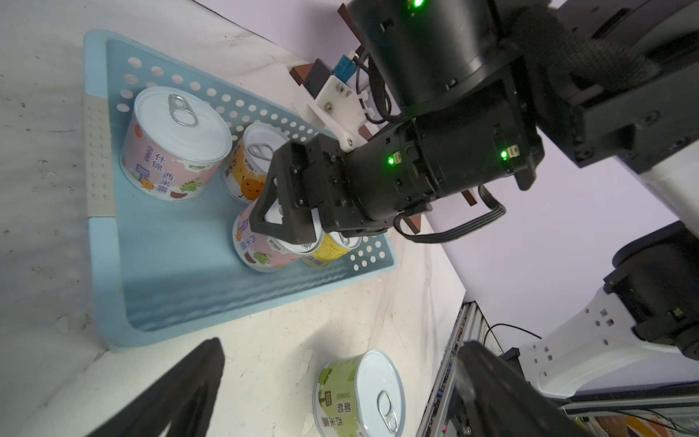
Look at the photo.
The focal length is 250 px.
I can touch the pink label located at [173, 178] with my fingertips by moving 146 mm to the left, 19 mm up and 140 mm forward.
Before approaching the green can, the arm must first move 16 mm to the right and 149 mm down.
The light blue basket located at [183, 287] lies ahead of the gripper tips, along the gripper axis, by 101 mm.
Only counting the approach direction, the green can is forward of the fingertip plane by 68 mm.
